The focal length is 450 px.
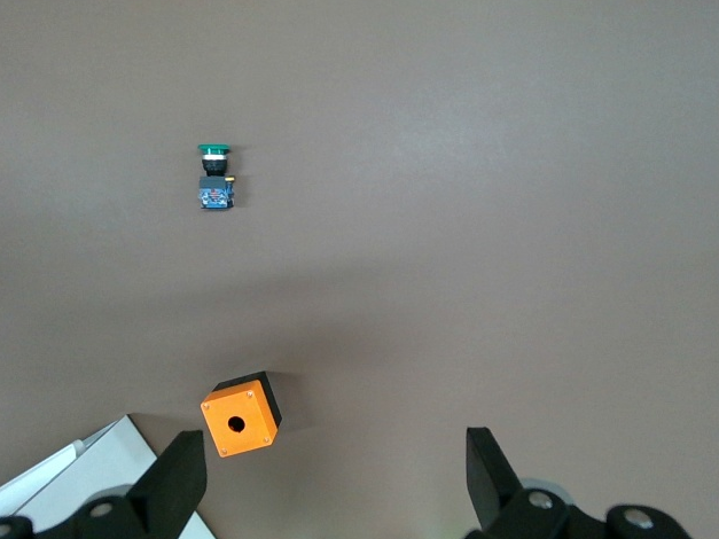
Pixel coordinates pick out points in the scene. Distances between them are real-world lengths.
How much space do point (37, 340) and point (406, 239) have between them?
53.2 cm

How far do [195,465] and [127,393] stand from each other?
1.867 feet

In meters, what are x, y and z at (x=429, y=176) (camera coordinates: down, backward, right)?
(-0.118, -0.563, 0.089)

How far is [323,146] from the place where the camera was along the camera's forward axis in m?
0.563

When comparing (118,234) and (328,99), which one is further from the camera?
(118,234)

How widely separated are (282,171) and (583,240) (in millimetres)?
397

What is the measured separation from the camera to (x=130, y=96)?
1.847 ft

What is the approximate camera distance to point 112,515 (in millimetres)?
102

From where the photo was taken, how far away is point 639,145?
21.43 inches

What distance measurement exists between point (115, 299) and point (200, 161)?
0.225m

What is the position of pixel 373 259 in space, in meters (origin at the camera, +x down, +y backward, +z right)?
(-0.013, -0.583, 0.018)

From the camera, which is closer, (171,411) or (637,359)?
(637,359)

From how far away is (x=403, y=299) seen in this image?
0.590 m

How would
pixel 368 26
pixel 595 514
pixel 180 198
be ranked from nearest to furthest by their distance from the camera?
pixel 368 26 < pixel 180 198 < pixel 595 514

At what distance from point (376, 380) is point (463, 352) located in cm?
12.5

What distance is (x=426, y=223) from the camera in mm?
573

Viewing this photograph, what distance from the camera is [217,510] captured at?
25.68 inches

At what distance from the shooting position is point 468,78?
0.541 m

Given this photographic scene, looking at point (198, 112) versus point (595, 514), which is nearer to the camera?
point (198, 112)

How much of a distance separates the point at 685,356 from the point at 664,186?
230 millimetres

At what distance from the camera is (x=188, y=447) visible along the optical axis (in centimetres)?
13.7

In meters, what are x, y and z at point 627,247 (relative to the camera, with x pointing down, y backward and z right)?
(-0.029, -0.565, 0.347)

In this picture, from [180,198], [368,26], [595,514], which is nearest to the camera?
[368,26]
